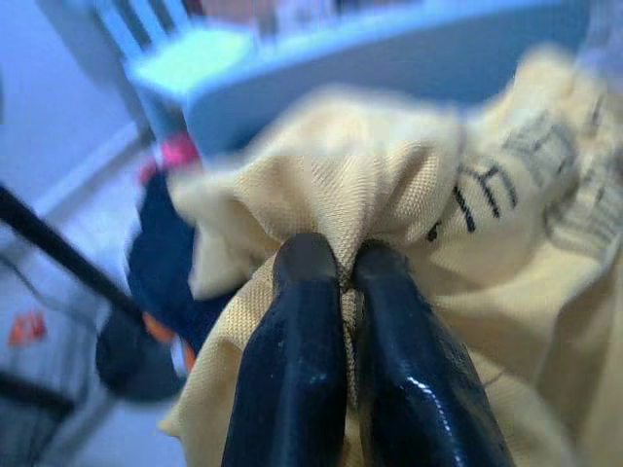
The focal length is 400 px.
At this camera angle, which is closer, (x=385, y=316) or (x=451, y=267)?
(x=385, y=316)

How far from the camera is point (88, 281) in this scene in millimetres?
735

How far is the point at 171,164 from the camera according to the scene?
3.839 feet

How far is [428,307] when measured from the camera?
69 millimetres

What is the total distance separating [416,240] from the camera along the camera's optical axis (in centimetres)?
10.2

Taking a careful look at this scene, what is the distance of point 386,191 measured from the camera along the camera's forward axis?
0.093 m

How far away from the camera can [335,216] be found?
88 mm

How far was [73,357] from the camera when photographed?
3.024 feet

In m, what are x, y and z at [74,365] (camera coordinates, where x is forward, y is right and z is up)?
(0.911, -0.547, -0.304)

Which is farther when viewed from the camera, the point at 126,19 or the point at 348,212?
the point at 126,19

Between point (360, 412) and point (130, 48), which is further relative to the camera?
point (130, 48)

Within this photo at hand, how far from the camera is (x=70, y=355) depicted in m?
0.926

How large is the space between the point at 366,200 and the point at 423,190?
0.018 meters

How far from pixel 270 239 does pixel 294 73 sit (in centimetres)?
26.2

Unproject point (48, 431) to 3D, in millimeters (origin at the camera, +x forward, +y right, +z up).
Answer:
(852, -566, -426)

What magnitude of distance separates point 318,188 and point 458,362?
1.91 inches

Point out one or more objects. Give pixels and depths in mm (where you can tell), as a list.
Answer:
- dark navy garment [160, 264]
- yellow woven cotton shirt [389, 195]: 95 mm

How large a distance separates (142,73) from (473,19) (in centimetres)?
98.9
